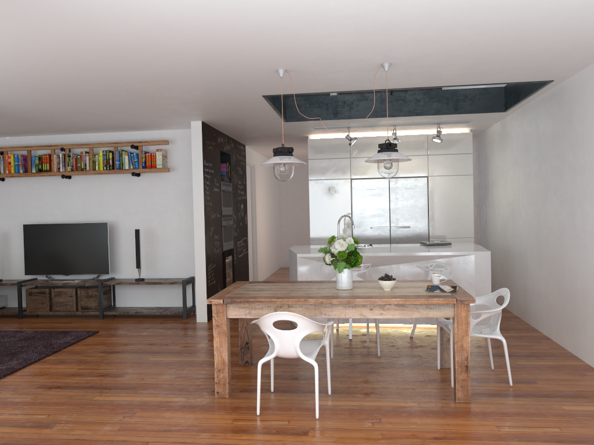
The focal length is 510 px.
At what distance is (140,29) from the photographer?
125 inches

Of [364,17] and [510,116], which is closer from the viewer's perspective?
[364,17]

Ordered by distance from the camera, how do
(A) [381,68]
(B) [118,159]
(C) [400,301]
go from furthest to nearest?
(B) [118,159]
(A) [381,68]
(C) [400,301]

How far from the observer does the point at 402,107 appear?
20.9 ft

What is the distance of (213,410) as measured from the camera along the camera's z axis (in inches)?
140

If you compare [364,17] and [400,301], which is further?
[400,301]

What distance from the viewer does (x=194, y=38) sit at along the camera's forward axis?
3.35m

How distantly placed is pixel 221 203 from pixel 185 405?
3.88 metres

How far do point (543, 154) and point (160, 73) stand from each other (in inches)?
152

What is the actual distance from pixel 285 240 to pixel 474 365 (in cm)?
831

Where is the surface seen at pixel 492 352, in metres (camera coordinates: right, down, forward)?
(1.83, 1.21, 4.81)

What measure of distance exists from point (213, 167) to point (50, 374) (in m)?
3.30

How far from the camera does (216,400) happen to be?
12.3 feet

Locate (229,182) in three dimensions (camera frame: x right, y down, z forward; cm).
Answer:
(-100, -59, 765)

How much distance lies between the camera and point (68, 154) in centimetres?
698

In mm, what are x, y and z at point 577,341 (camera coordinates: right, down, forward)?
(2501, 1063, 4587)

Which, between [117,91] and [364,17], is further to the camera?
[117,91]

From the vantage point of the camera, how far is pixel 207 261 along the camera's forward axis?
6.46 m

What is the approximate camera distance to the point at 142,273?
23.2 feet

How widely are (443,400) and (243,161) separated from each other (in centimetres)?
584

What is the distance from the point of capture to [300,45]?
3545 millimetres

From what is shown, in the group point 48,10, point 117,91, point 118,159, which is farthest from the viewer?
point 118,159

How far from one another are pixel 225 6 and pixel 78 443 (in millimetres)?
2698
